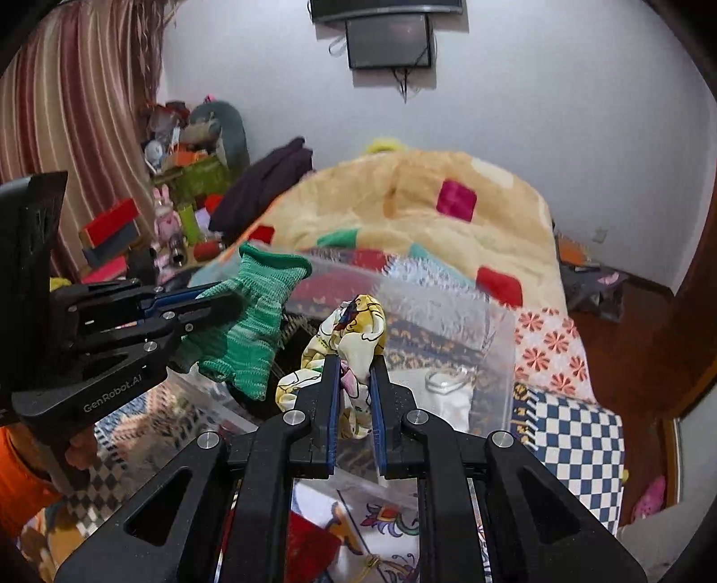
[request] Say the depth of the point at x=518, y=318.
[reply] Approximately 36.2 centimetres.
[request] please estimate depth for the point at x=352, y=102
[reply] It's 118.2 centimetres away.
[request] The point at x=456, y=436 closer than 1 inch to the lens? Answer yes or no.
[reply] No
